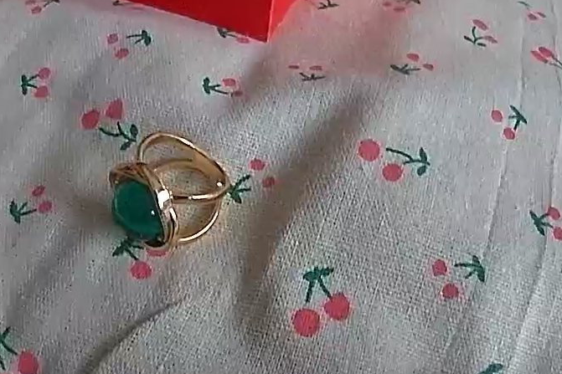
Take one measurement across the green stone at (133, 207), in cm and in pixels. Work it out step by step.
Physical size: about 1.5 cm
Opposite edges: (125, 180), (144, 242)
Size in pixels = sqrt((144 - 125)^2 + (242 - 180)^2) = 65 px
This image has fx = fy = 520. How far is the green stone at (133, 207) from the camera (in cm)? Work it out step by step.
Depth = focal length * physical size / size in pixels = 520 * 1.5 / 65 = 12.0 cm
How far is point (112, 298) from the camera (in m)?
0.11
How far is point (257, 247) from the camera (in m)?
0.12
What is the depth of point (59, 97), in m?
0.14
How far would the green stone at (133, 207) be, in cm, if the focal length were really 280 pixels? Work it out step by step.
Depth = focal length * physical size / size in pixels = 280 * 1.5 / 65 = 6.5 cm
